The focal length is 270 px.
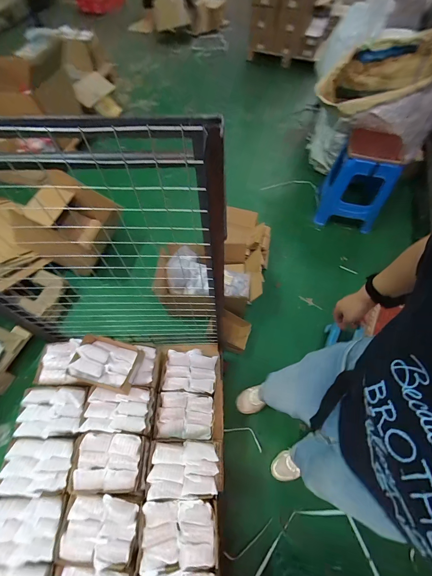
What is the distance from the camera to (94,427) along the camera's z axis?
86.9 centimetres

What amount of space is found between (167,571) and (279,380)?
22.91 inches

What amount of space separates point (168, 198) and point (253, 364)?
42.35 inches

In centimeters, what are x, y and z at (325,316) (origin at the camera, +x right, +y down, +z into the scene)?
(57.8, 14.8, 142.6)

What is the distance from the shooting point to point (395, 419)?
0.782ft

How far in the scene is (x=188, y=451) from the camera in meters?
0.844

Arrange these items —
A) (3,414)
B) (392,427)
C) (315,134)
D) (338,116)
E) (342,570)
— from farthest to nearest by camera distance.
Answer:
(315,134) > (338,116) > (3,414) > (342,570) > (392,427)

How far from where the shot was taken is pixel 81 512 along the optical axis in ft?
2.564

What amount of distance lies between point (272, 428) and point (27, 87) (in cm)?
238.7

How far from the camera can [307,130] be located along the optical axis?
1.950 metres

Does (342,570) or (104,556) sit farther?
(342,570)

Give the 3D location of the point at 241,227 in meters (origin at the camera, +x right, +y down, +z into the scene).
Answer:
(0.144, -0.341, 1.522)

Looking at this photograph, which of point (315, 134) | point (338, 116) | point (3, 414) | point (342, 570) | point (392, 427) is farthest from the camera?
point (315, 134)

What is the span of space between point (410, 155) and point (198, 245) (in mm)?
1866

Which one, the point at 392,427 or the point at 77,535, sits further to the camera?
the point at 77,535

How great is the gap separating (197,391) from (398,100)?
164.3 cm

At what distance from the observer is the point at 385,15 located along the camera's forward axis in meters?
1.877

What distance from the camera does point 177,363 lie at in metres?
1.074

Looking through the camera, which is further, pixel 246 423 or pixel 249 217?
pixel 249 217

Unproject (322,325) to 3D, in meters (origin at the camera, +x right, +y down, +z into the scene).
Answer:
(0.546, 0.193, 1.390)

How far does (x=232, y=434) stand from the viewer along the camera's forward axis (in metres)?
1.193

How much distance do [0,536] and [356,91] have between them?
246.5 centimetres

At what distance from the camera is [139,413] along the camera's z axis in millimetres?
900
